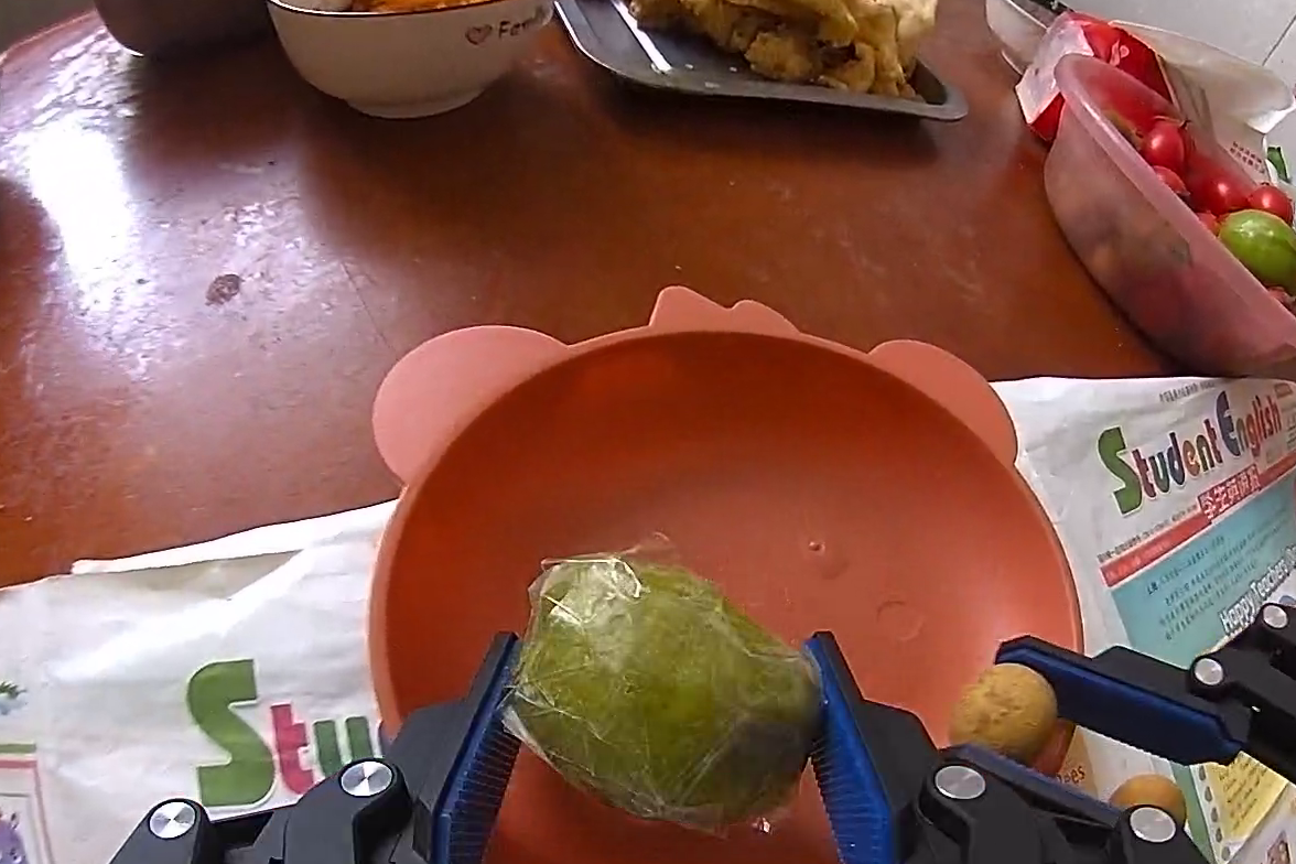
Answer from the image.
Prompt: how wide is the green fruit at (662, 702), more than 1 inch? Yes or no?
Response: Yes.

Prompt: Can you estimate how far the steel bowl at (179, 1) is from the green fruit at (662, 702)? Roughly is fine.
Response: Approx. 13 inches.

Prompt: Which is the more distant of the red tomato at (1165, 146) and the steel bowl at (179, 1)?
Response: The red tomato.

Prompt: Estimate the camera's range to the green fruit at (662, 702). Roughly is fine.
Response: Approx. 3 inches.

